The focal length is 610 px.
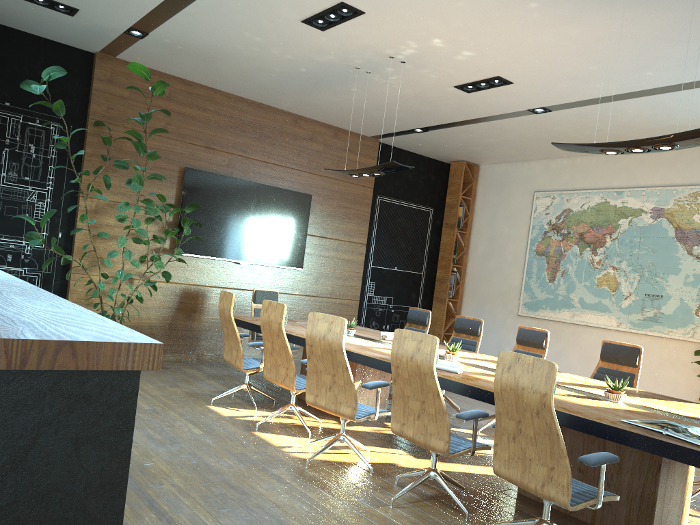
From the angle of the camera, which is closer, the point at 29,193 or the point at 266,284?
the point at 29,193

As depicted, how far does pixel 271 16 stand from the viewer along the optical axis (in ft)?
18.4

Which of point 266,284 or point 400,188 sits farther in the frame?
point 400,188

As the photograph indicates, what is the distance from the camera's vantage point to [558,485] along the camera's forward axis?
3.08 m

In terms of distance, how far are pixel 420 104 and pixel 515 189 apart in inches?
129

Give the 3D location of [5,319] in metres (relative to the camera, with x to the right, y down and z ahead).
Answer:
(-0.73, 0.06, 1.28)

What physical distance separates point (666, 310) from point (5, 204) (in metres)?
8.38

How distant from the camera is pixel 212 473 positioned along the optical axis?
404 cm

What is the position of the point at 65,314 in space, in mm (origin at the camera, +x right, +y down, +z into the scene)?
(-711, 59, 1513)

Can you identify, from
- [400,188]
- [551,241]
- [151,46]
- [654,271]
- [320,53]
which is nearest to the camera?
[320,53]

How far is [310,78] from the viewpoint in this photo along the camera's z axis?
728 centimetres

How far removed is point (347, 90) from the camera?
7544 mm

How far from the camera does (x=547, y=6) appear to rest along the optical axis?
15.6 feet

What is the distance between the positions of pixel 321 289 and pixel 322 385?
16.6 feet

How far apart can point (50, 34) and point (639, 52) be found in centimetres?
620

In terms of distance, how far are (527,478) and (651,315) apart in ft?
19.7

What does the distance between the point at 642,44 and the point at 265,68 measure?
158 inches

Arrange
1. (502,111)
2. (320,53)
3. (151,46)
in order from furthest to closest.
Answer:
(502,111) > (151,46) > (320,53)

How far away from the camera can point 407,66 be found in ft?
21.2

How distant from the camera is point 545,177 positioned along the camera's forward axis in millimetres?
9858

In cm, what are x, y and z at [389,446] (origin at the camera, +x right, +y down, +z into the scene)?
(35, 135, 526)

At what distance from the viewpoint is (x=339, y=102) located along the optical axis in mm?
8126

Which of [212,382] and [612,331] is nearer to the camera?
[212,382]
